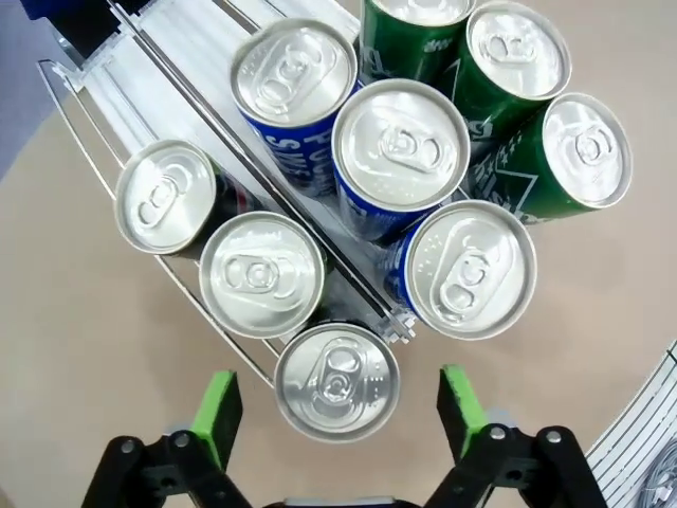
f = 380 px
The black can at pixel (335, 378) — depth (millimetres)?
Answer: 152 mm
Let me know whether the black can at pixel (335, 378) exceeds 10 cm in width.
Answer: no
